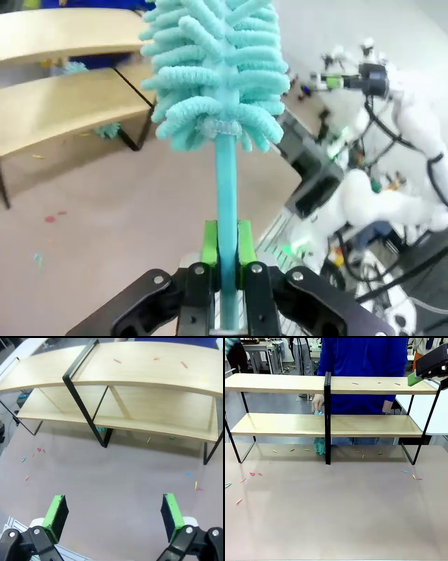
Prompt: What's the camera's distance to the spot at pixel 63,189? Measure in inches. Tell me briefly.
Response: 20.2 inches from the camera.

Prompt: How far does the turquoise fluffy duster at 218,70 lie from the point of view of this shot? Measure in inches. Tell me briefly.
Response: Looks like 4.2 inches.

Prompt: The spot at pixel 229,234 — depth? Measure in inches. Tell me briefly.
Response: 4.6 inches.

Prompt: Find the depth of the spot at pixel 352,131. Measure in inches. Tell me briefly.
Response: 69.8 inches.

Prompt: Is the spot at pixel 209,173 at less than 10 inches from the camera? (yes/no)
Response: No

Prompt: Report the depth value at the spot at pixel 395,56. Measure in inches. Tell me briefly.
Response: It's about 97.2 inches away.

Prompt: The spot at pixel 184,312 is how far from the camera? Measure in inches. Tell me briefly.
Response: That's 3.2 inches.

